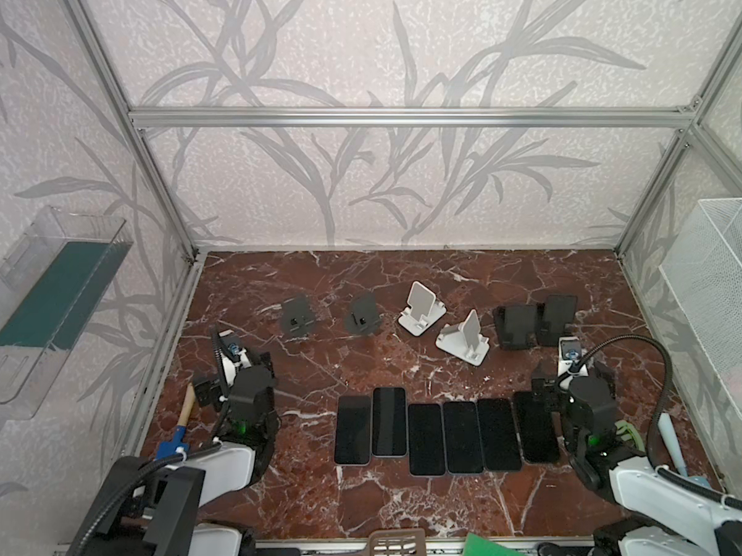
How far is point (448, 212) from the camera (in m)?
1.209
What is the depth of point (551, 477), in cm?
85.9
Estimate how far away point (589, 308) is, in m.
1.128
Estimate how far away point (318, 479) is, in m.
0.858
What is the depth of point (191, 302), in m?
1.141
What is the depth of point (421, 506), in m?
0.828
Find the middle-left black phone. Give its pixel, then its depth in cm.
(354, 416), 93.6 cm
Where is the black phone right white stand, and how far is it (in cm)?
(500, 437), 89.9 cm
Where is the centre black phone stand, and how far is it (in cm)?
(513, 320), 100.5 cm
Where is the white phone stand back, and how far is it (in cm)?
(424, 311), 103.7 cm
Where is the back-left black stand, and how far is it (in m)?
(362, 317), 1.048 m
